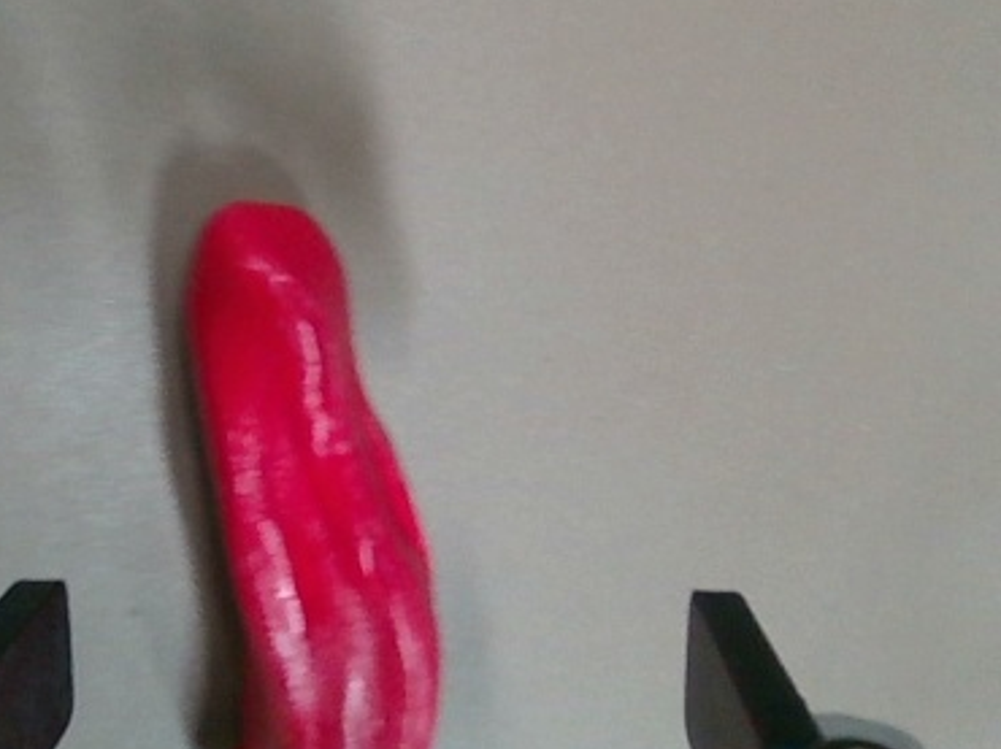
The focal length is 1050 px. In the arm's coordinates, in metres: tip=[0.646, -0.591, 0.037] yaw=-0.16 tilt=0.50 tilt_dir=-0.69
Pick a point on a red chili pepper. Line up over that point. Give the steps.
Red chili pepper: at (320, 525)
Where the gripper would land: (349, 600)
Error right in the image ≈ -0.003 m
Error up in the image ≈ 0.014 m
Image right, in the arm's axes = (cos(yaw), sin(yaw)) = (cos(-0.16), sin(-0.16)) = (0.987, -0.159)
Image up, in the arm's axes = (-sin(yaw), cos(yaw)) = (0.159, 0.987)
Move = error right × image right + error up × image up = -0.003 × (0.987, -0.159) + 0.014 × (0.159, 0.987) = (-0.001, 0.014) m
Target = tip + move = (0.646, -0.591) + (-0.001, 0.014) = (0.645, -0.577) m
Length of the move = √((-0.001)² + 0.014²) = 0.014 m
Already lined up (within 0.02 m)? 0.014 < 0.02, so yes
